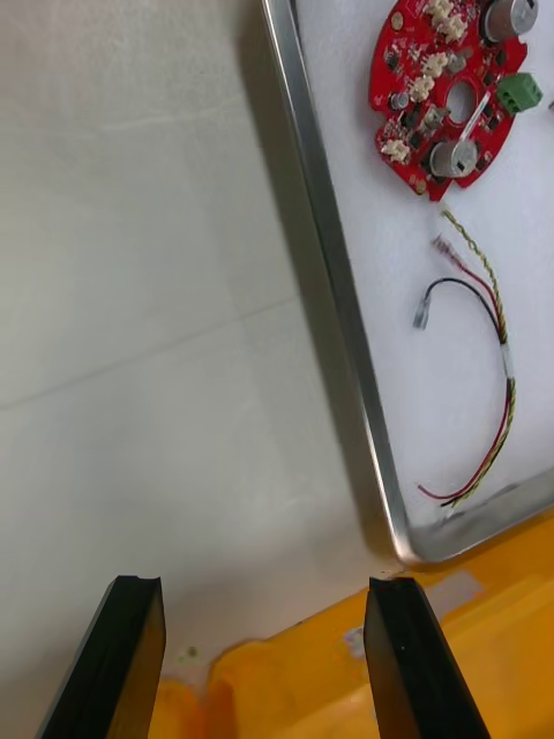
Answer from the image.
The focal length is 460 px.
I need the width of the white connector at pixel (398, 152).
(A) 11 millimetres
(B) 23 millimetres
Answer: (A) 11 millimetres
